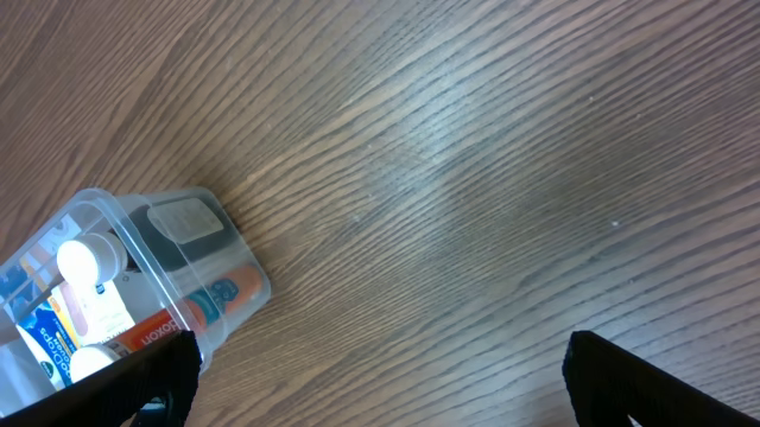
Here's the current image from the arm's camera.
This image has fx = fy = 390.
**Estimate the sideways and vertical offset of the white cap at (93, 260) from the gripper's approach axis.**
Shift 15.9 cm to the left and 4.2 cm down.

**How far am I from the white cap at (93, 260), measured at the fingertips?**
That's about 19.7 cm.

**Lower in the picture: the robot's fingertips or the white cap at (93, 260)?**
The robot's fingertips are lower in the picture.

